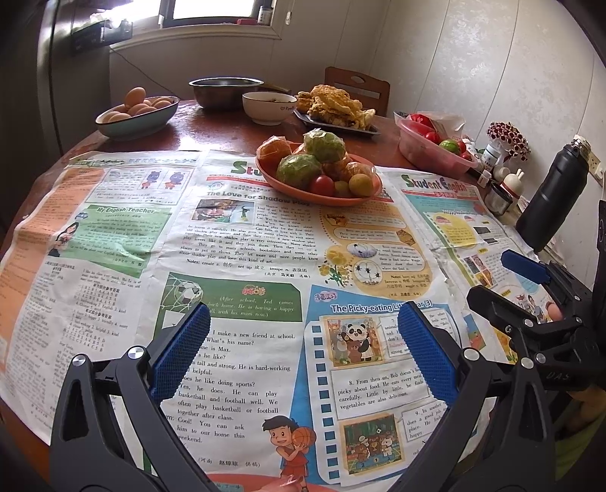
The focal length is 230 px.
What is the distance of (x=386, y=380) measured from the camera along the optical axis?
0.136m

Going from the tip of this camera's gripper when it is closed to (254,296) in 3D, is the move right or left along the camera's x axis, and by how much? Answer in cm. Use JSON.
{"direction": "left", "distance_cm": 3.5}

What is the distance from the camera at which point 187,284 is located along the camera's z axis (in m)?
0.160

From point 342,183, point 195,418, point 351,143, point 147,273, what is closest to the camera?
point 195,418

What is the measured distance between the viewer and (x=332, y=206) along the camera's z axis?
265mm

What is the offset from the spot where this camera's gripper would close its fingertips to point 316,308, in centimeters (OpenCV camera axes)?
(1.0, 1.5, 4.0)

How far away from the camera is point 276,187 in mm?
240

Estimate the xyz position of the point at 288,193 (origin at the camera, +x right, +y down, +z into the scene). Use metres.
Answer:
(-0.015, -0.051, 0.240)

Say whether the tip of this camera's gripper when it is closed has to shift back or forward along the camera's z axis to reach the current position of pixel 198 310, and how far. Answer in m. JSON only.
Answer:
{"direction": "back", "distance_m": 0.034}

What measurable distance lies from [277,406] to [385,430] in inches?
2.90

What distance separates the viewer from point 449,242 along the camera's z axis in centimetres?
26.9

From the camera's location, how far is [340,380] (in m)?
0.134

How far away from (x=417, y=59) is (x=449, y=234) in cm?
118.9

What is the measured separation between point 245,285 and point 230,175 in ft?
0.516

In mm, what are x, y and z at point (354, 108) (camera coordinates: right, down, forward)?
(122, -319, 483)

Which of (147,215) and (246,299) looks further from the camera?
(147,215)

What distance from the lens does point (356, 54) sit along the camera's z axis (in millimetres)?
1079

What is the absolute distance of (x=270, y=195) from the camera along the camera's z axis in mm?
255

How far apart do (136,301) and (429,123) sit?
681mm

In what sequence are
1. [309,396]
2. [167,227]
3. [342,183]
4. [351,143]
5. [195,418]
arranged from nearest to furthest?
[195,418] → [309,396] → [167,227] → [342,183] → [351,143]

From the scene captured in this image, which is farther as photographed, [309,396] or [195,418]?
[309,396]

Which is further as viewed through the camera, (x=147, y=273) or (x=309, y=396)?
(x=147, y=273)

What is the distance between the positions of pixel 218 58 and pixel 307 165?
1.151m

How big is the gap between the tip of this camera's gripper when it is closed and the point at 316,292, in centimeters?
5.1

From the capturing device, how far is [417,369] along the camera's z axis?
0.472 ft

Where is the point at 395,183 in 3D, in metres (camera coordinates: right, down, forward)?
(0.150, -0.095, 0.348)

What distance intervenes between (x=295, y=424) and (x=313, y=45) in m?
1.497
